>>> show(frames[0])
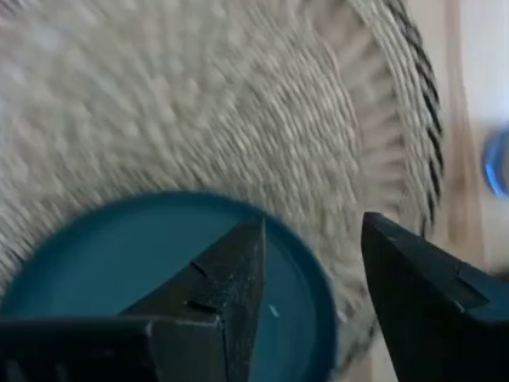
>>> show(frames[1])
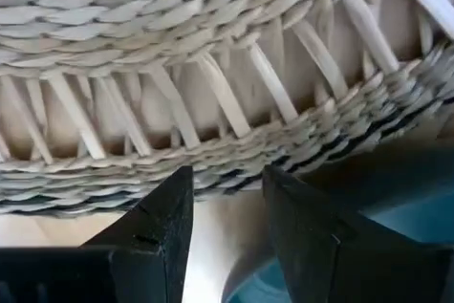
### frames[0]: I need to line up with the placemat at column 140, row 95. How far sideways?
Left: 97 millimeters.

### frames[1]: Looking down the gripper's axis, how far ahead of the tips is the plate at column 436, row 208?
Approx. 35 millimeters.

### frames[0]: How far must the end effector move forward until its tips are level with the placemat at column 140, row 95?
Approx. 138 millimeters.

